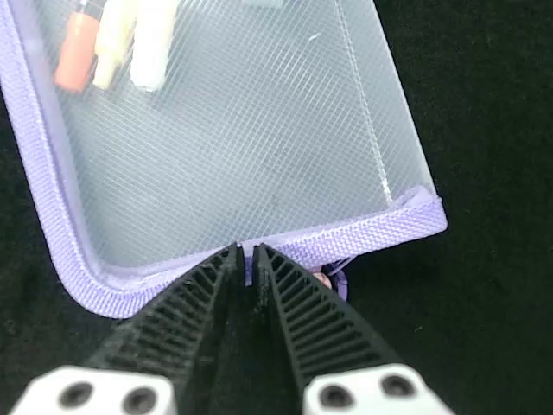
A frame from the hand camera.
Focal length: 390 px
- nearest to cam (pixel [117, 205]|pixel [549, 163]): pixel [117, 205]
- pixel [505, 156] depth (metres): 0.18
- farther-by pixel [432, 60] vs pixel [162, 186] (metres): 0.03
